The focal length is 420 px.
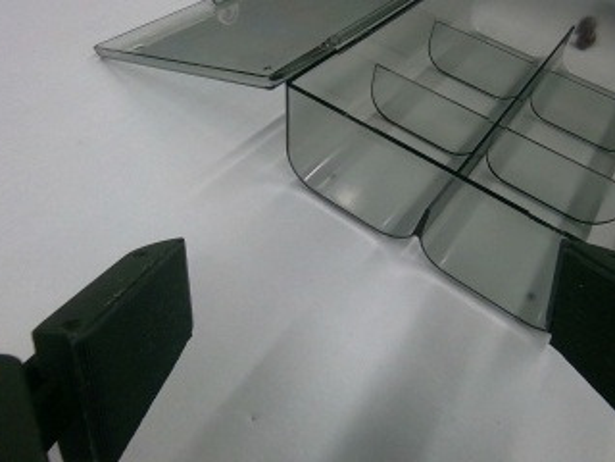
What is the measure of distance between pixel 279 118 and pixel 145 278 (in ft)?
0.46

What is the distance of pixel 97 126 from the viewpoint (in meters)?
0.19

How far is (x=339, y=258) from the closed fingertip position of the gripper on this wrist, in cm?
4.3

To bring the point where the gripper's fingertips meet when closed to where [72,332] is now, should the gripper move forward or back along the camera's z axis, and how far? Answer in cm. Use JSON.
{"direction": "back", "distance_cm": 5.1}

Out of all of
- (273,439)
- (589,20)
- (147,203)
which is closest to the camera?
(273,439)

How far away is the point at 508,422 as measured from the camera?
0.12 m

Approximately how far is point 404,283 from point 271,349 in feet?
0.17

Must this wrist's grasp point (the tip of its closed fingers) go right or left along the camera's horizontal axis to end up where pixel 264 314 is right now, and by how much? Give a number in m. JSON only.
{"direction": "left", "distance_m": 0.031}

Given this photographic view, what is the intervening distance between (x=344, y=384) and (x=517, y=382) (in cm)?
5.7

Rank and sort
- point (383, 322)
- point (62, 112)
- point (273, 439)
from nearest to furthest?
1. point (273, 439)
2. point (383, 322)
3. point (62, 112)

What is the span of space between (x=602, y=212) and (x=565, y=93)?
98 mm

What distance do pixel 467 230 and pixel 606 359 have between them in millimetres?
62

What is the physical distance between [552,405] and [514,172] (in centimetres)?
10.0

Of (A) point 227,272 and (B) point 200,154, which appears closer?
(A) point 227,272

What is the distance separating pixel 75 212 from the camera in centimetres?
16.1

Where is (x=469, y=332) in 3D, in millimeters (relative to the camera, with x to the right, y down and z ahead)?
(56, 35, 140)

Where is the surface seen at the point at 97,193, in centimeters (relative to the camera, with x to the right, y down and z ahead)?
(-8.2, -1.5, 16.7)

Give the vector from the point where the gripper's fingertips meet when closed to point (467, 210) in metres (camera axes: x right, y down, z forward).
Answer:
(0.032, -0.014, 0.011)

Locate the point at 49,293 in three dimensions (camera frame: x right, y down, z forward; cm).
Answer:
(-8.5, 2.1, 14.1)

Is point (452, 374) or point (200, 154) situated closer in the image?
point (452, 374)

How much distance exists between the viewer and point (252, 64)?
22.6 centimetres

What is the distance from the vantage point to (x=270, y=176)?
0.18 m

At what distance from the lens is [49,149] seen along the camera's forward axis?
0.18 m

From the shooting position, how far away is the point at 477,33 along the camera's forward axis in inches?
10.47

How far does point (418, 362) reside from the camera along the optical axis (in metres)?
0.13

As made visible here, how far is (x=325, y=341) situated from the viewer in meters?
0.14

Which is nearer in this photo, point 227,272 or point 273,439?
point 273,439
